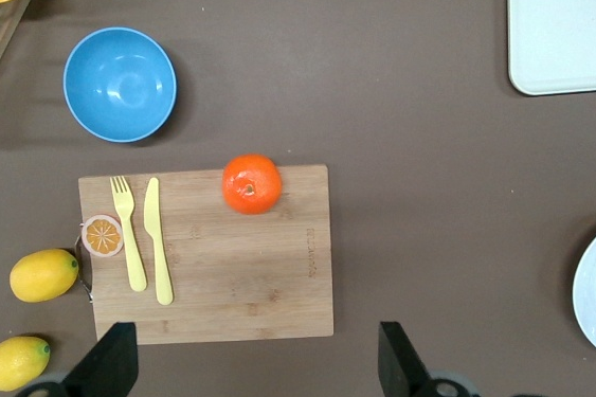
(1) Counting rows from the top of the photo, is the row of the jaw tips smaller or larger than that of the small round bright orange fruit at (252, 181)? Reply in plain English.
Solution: The row number is larger for the jaw tips.
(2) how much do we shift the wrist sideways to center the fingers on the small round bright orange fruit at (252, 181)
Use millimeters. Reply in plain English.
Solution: Lining my fingers up with the small round bright orange fruit at (252, 181) takes a sideways move of 28 mm left.
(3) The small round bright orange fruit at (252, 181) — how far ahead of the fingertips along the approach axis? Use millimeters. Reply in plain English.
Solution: Ignoring sideways offset, the small round bright orange fruit at (252, 181) is ahead of the fingertips along the gripper's axis by 323 mm.
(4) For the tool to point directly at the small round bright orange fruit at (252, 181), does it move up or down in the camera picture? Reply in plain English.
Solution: To point straight at the small round bright orange fruit at (252, 181), the robot's hand shifts in its camera picture up.
